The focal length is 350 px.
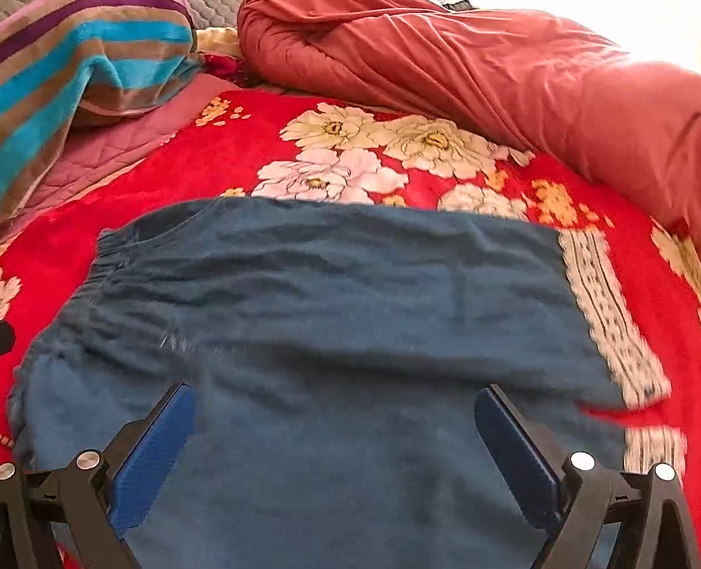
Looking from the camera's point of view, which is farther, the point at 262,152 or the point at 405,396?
the point at 262,152

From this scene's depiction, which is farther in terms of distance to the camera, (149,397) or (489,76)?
(489,76)

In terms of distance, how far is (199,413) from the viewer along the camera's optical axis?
171mm

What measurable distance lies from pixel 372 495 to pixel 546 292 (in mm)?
225

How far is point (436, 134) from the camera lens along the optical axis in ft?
1.463

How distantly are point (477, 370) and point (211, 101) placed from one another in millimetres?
624

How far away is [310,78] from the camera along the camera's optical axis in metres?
0.571

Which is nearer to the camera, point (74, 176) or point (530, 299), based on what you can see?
point (530, 299)

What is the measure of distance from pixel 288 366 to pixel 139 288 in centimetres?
14.0

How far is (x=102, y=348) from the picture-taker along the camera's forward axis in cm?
19.4

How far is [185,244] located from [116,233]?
0.276ft

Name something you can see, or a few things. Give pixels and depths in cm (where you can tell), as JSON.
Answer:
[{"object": "striped towel", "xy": [41, 91]}, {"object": "blue pants", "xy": [339, 349], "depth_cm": 20.8}, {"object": "big rolled-up red comforter", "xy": [534, 80], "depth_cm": 39.9}]

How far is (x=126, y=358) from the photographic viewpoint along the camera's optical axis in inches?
7.62

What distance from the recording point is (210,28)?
0.707 meters

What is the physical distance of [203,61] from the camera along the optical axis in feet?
1.893

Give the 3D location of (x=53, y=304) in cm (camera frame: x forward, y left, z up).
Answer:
(23.2, 27.7, -1.7)

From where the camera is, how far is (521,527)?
5.45 inches

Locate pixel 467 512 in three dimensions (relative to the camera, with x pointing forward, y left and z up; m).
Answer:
(0.146, -0.064, -0.121)
